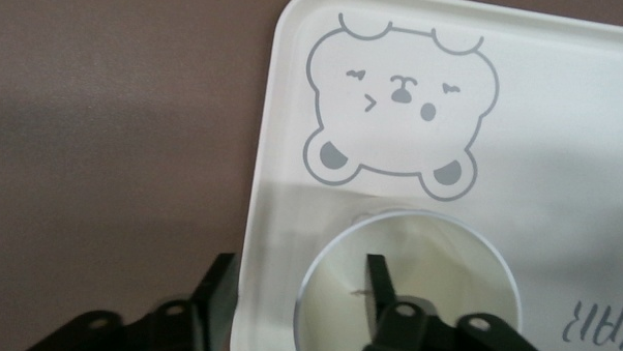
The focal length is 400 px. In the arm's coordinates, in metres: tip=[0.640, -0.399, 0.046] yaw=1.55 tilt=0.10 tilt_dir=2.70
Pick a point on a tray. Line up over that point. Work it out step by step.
Tray: pixel (502, 119)
Where the gripper would land: (299, 288)
Error right in the picture ≈ 0.110 m
Error up in the picture ≈ 0.070 m
Picture right, in the arm's axes = (cos(yaw), sin(yaw)) = (cos(1.55), sin(1.55)) = (0.021, 1.000)
Picture up, in the arm's axes = (-sin(yaw), cos(yaw)) = (-1.000, 0.021)
Move = error right · picture right + error up · picture up = 0.110 · (0.021, 1.000) + 0.070 · (-1.000, 0.021) = (-0.068, 0.111) m
Goal = tip + move = (0.640, -0.399) + (-0.068, 0.111) = (0.572, -0.288) m
Length of the move = √((-0.068)² + 0.111²) = 0.130 m
Lined up before moving (within 0.02 m)? 0.130 ≥ 0.02, so no
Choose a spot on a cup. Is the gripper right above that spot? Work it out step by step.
Cup: pixel (442, 264)
Where the gripper would land: (299, 288)
Error right in the picture ≈ 0.071 m
Error up in the picture ≈ -0.004 m
Picture right, in the arm's axes = (cos(yaw), sin(yaw)) = (cos(1.55), sin(1.55)) = (0.021, 1.000)
Picture up, in the arm's axes = (-sin(yaw), cos(yaw)) = (-1.000, 0.021)
Move = error right · picture right + error up · picture up = 0.071 · (0.021, 1.000) + (-0.004) · (-1.000, 0.021) = (0.005, 0.071) m
Goal = tip + move = (0.640, -0.399) + (0.005, 0.071) = (0.645, -0.328) m
Length of the move = √(0.005² + 0.071²) = 0.071 m
Lined up (within 0.02 m)? 0.071 ≥ 0.02, so no
